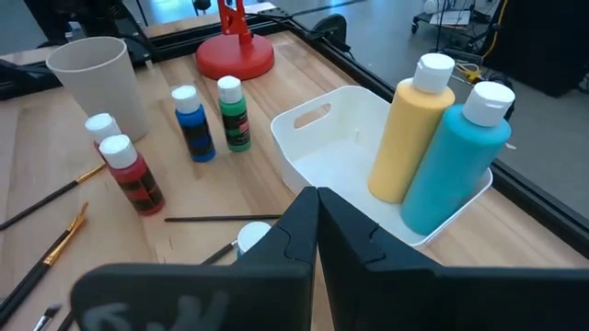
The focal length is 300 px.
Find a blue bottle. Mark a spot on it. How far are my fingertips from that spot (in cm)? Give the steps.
Where the fingertips would meet: pixel (320, 218), depth ≈ 10.9 cm
Blue bottle: pixel (473, 131), depth ≈ 22.1 cm
Ahead = object depth - fingertip depth = 22.1 - 10.9 = 11.2 cm
Right of the fingertips ≈ 12.5 cm
Down from the fingertips ≈ -4.5 cm
Distance = sqrt(ahead^2 + right^2 + down^2) = sqrt(11.2^2 + 12.5^2 + (-4.5)^2) = 17.4 cm
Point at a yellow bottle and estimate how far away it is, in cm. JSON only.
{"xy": [424, 95], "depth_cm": 25.1}
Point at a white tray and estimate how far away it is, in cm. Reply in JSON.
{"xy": [328, 148], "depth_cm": 40.9}
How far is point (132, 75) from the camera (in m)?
0.38
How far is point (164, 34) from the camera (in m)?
0.61
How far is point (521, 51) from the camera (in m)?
1.91
